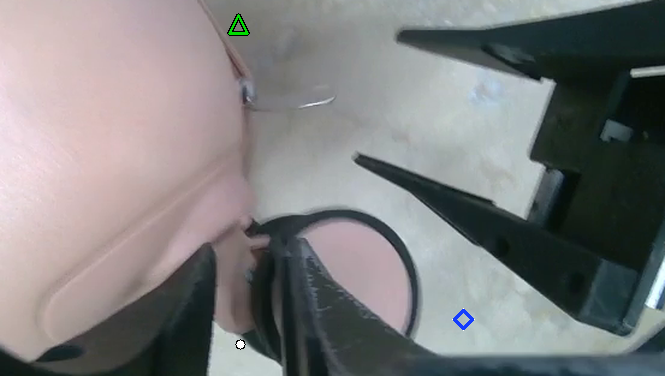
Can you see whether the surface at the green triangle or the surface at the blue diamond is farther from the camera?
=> The surface at the blue diamond
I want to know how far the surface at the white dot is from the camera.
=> 36.5 centimeters
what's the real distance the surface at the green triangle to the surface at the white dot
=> 22.3 centimeters
